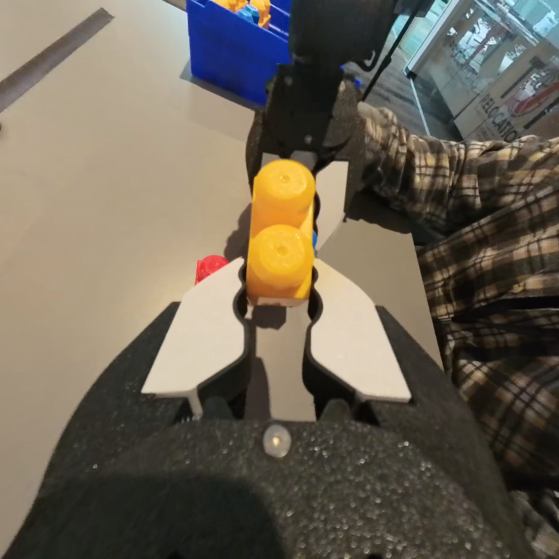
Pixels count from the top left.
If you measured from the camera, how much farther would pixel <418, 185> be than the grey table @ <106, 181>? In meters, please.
0.093 metres
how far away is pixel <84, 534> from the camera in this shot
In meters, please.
0.038 metres
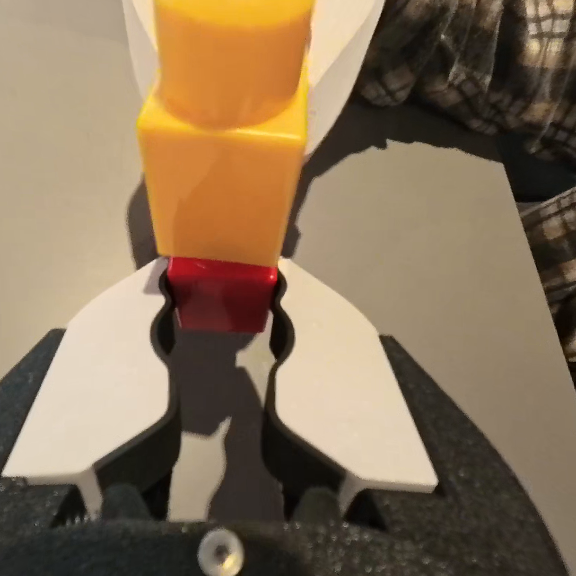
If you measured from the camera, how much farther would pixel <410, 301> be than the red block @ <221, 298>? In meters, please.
0.157 metres
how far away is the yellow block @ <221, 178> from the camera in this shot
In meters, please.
0.078 metres
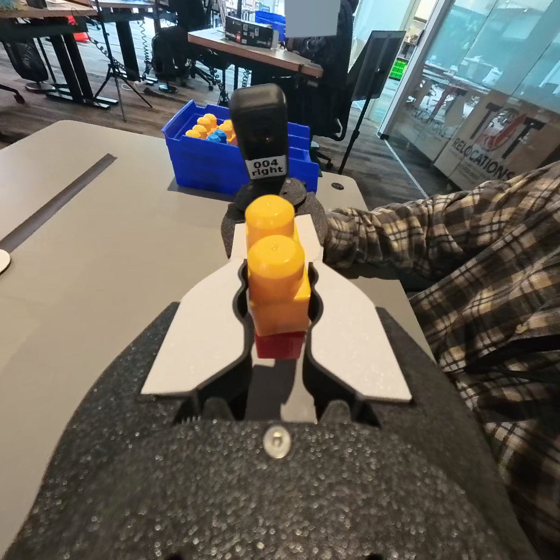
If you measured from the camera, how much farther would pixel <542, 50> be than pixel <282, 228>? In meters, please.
1.700 metres
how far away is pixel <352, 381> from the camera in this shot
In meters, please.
0.066 metres
